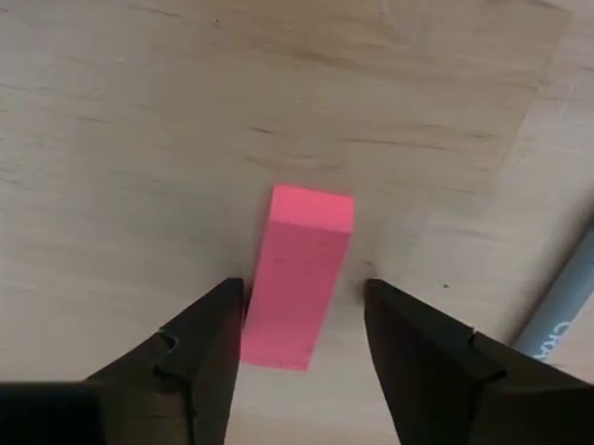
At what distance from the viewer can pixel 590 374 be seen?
0.12 metres

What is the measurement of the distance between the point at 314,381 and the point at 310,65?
3.39 inches

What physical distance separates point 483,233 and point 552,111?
30 millimetres

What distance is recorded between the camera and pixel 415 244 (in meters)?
0.10

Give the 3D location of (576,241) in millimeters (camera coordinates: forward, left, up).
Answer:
(106, -68, -5)

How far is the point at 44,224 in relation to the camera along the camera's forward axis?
0.10 meters

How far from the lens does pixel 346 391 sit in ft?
0.40

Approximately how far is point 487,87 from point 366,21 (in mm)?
29

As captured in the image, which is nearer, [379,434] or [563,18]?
[563,18]

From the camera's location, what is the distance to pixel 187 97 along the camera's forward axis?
0.279 ft

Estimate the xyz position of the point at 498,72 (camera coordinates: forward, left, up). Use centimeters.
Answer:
(8.7, -4.1, 3.1)

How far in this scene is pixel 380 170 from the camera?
0.311ft

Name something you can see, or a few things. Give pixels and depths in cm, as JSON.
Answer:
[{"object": "pink eraser", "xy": [300, 275], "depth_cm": 9.6}]

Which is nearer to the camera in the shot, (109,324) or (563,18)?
(563,18)

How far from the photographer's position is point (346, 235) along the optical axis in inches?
3.63

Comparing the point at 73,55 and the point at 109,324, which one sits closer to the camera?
the point at 73,55

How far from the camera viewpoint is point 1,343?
0.358ft

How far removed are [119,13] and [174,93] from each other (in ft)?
0.06
